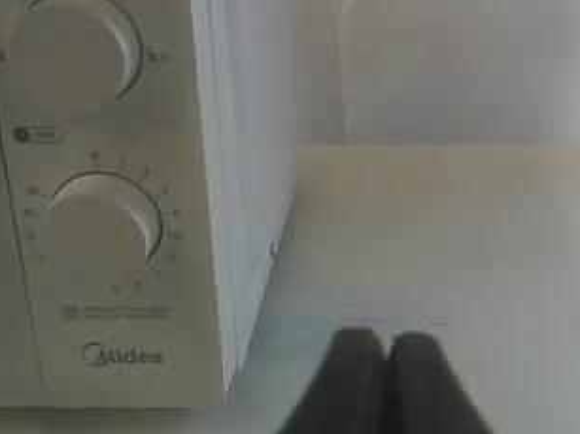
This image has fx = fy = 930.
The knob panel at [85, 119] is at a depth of 37 cm.
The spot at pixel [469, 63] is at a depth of 77 cm.
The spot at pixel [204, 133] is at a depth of 37 cm.
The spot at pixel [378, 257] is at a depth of 59 cm.
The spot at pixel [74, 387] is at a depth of 43 cm.
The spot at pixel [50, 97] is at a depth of 36 cm.
